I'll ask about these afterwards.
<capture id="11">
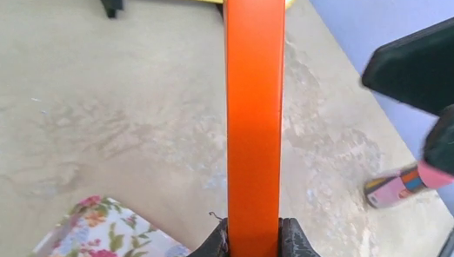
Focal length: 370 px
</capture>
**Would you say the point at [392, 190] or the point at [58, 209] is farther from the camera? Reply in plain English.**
Looks like the point at [392, 190].

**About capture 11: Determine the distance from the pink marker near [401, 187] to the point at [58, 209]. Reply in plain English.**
Straight line: 37.7 centimetres.

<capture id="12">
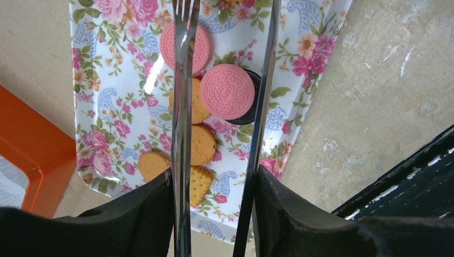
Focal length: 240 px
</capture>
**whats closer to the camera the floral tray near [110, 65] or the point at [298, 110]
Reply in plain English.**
It's the point at [298, 110].

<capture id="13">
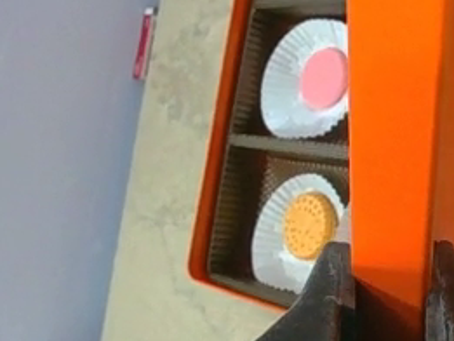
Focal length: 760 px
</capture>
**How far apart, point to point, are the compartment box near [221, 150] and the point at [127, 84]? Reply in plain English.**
Just about 27.2 centimetres.

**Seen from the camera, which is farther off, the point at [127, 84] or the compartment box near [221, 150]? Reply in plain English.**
The point at [127, 84] is the farther one.

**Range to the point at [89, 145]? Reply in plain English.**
Close to 80.0 centimetres.

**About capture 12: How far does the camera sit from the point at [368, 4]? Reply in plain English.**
Estimated at 16.1 centimetres.

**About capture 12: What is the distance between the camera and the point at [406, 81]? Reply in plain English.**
17.3 centimetres from the camera.

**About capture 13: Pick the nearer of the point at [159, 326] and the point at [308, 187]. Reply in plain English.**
That would be the point at [308, 187].

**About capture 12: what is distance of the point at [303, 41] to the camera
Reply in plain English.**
17.8 centimetres.

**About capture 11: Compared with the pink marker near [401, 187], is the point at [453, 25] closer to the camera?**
yes

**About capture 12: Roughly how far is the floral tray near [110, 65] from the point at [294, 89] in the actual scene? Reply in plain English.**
Looks like 17.1 centimetres.

